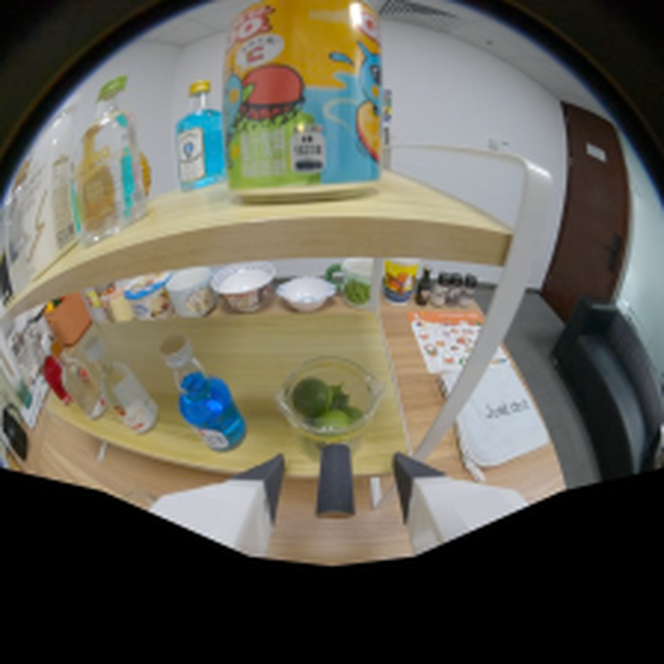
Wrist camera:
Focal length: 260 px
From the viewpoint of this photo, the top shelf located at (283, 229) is 0.055 metres away.
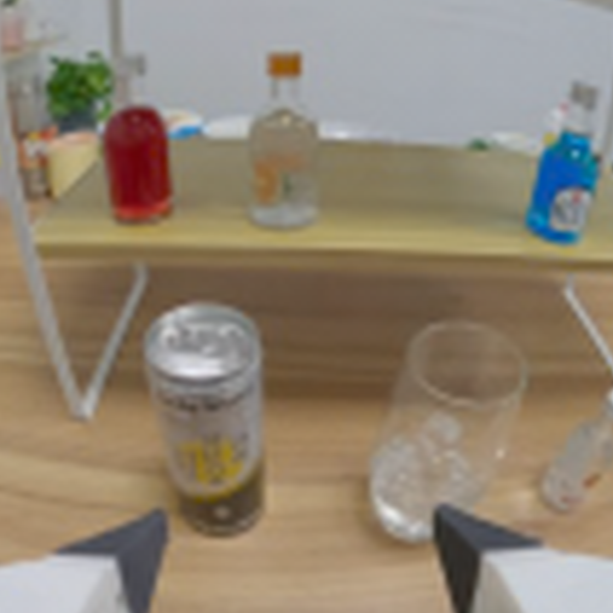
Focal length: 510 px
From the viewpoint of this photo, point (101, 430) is 0.355 metres away.
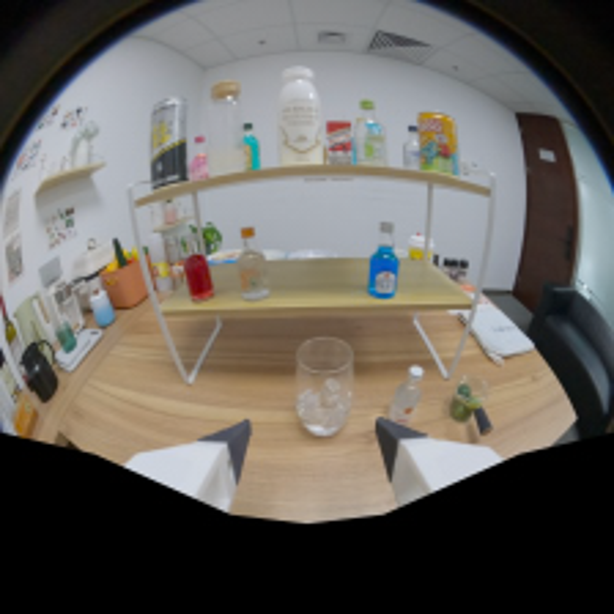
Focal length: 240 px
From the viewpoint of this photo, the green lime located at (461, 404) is 0.275 metres away.
